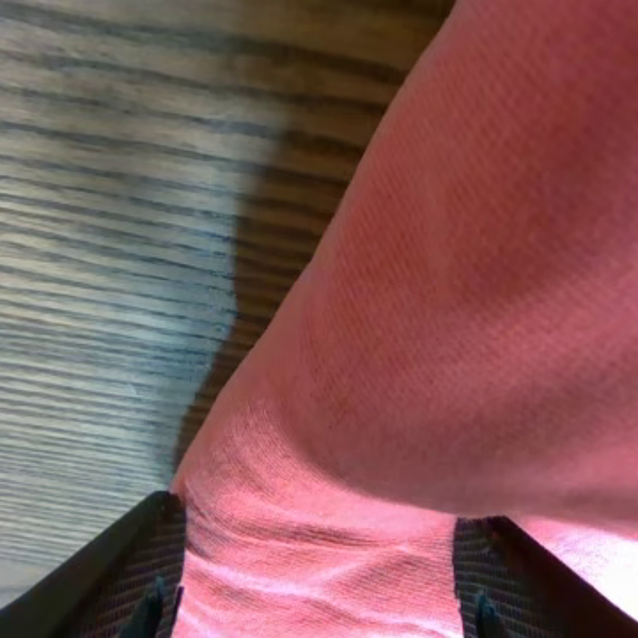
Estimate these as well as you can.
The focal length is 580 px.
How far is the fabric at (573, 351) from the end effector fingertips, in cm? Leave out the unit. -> 4.9
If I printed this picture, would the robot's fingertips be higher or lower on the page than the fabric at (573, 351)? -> lower
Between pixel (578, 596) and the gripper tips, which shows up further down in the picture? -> pixel (578, 596)
